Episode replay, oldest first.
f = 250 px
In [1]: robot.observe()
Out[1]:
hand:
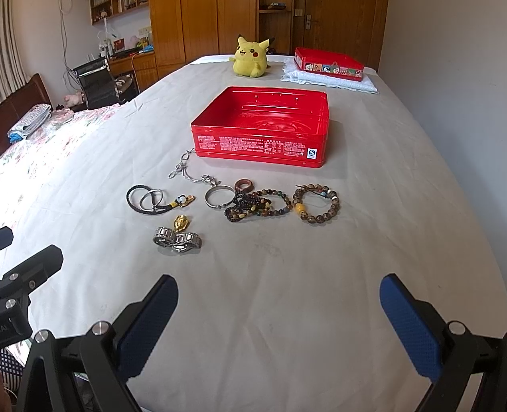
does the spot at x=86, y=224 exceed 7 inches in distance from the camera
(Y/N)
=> Y
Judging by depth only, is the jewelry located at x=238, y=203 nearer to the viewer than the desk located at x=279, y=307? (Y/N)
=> N
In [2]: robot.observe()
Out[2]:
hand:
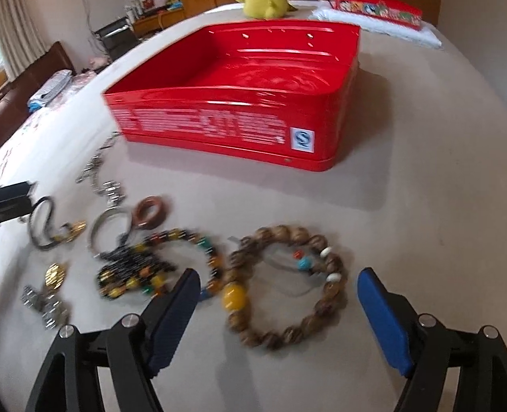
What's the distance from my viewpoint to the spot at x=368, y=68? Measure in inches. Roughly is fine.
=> 11
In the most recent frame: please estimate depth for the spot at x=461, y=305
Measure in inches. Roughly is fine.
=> 4
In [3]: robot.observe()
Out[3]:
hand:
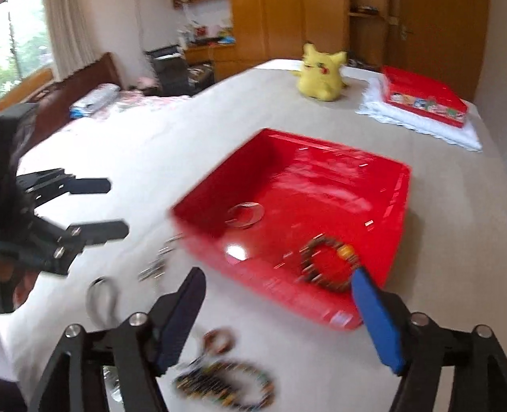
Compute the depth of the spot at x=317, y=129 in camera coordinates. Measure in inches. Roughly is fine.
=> 20
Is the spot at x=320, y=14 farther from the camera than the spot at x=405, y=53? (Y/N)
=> N
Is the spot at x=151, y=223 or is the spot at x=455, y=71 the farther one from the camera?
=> spot at x=455, y=71
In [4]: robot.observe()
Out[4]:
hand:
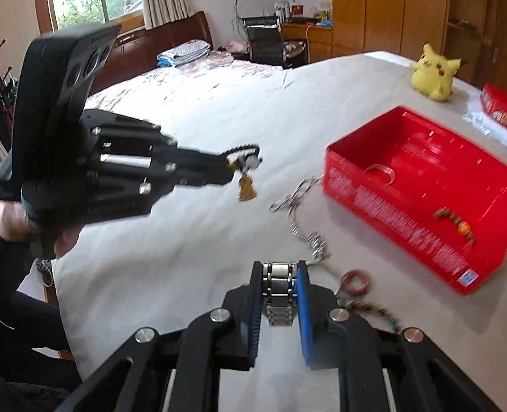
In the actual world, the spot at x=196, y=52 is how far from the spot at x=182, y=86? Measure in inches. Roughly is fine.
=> 23
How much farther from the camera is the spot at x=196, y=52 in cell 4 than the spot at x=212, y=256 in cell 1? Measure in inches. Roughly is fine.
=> 64
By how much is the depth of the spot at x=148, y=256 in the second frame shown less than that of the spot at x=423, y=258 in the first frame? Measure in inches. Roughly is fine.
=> 5
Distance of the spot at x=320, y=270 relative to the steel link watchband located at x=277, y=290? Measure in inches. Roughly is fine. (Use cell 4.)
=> 6
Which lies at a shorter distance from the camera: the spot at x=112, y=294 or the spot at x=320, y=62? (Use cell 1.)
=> spot at x=112, y=294
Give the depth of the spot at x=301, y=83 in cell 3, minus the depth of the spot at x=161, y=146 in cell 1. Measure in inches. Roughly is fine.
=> 5
